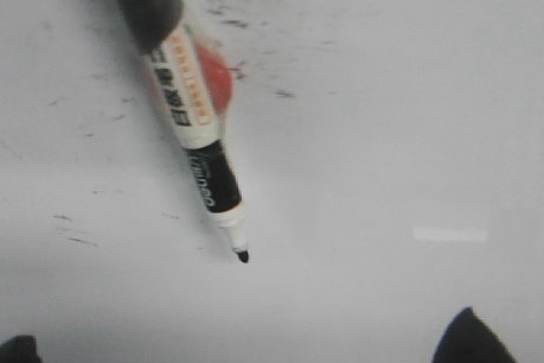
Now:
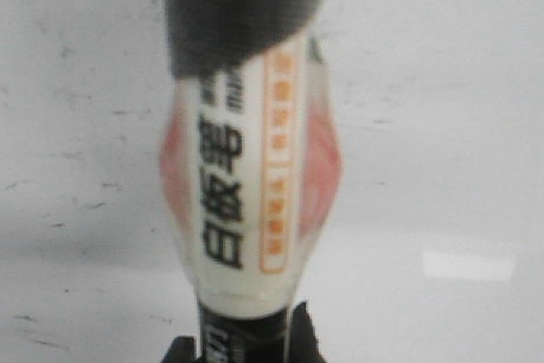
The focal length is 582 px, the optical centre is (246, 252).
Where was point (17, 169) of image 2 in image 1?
[57, 89]
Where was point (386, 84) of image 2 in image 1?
[331, 13]
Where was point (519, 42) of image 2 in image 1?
out of view
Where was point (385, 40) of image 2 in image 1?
out of view
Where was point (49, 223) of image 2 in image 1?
[81, 134]
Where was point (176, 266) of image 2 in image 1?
[179, 168]
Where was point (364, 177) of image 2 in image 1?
[320, 89]
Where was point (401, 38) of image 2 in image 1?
out of view
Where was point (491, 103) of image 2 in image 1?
[409, 26]
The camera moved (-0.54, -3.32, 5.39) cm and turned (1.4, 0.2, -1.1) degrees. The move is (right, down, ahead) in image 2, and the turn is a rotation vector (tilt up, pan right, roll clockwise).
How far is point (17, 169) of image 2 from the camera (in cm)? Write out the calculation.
In image 1: (57, 89)
Lens distortion: small
Corrected for the turn = (57, 89) rotated by (-1.4, -0.2, 1.1) degrees = (59, 100)
Shift in y = 100 - 169 = -69 px
Pixels from centre = 100 - 252 = -152 px
Depth = (focal length * move down - pixels from centre * move ahead) / shift = (582 * (-3.32) - (-152) * 5.39) / (-69) = (-1932.24 - (-819.28)) / (-69) = -1112.96 / (-69) = 16.1 cm
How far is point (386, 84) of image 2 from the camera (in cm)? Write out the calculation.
In image 1: (331, 13)
Lens distortion: small
Corrected for the turn = (331, 13) rotated by (-1.4, -0.2, 1.1) degrees = (333, 31)
Shift in x = 333 - 386 = -53 px
Pixels from centre = 333 - 246 = 87 px
Depth = (focal length * move right - pixels from centre * move ahead) / shift = (582 * (-0.54) - 87 * 5.39) / (-53) = (-314.28 - 468.93) / (-53) = -783.21 / (-53) = 14.8 cm
